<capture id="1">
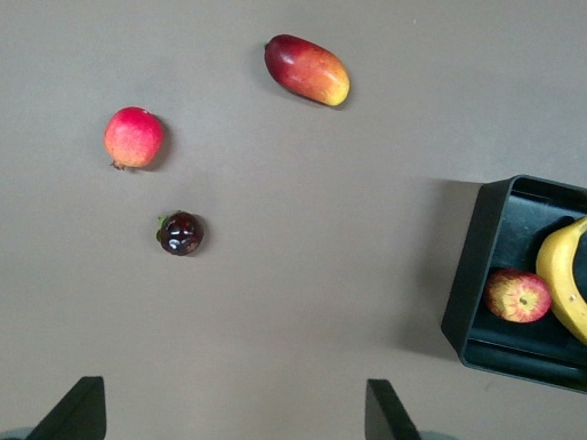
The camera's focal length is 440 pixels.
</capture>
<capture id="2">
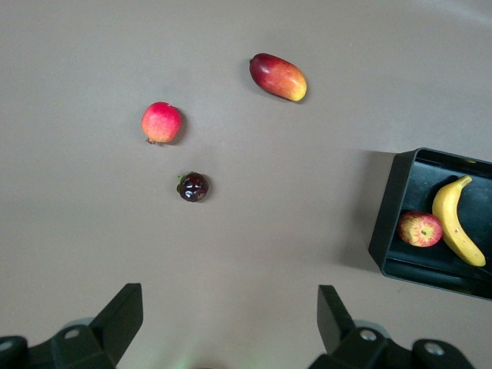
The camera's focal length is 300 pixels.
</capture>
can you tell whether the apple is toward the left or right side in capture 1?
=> right
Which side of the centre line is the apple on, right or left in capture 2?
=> right
